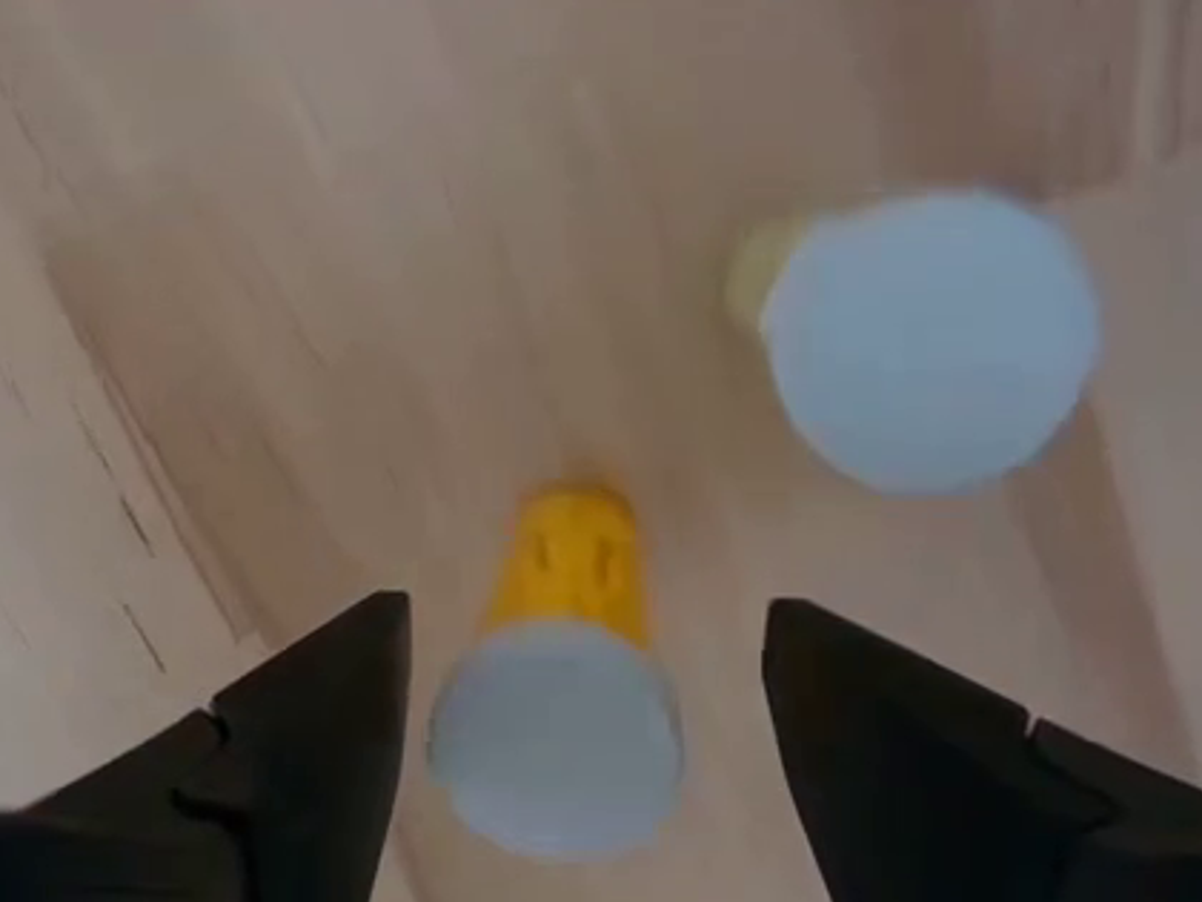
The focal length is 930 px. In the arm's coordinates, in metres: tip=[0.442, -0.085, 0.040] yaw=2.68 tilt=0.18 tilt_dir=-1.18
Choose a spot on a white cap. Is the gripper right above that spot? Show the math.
White cap: at (559, 734)
Spot straight below the gripper: (606, 648)
Error right in the picture ≈ -0.003 m
Error up in the picture ≈ 0.000 m
Picture right, in the arm's axes = (cos(yaw), sin(yaw)) = (cos(2.68), sin(2.68)) = (-0.895, 0.445)
Picture up, in the arm's axes = (-sin(yaw), cos(yaw)) = (-0.445, -0.895)
Move = error right * picture right + error up * picture up = -0.003 * (-0.895, 0.445) + 0.000 * (-0.445, -0.895) = (0.003, -0.001) m
Goal = tip + move = (0.442, -0.085) + (0.003, -0.001) = (0.445, -0.086) m
Distance to move = sqrt(0.003^2 + (-0.001)^2) = 0.003 m
Lined up (within 0.02 m)? 0.003 < 0.02, so yes
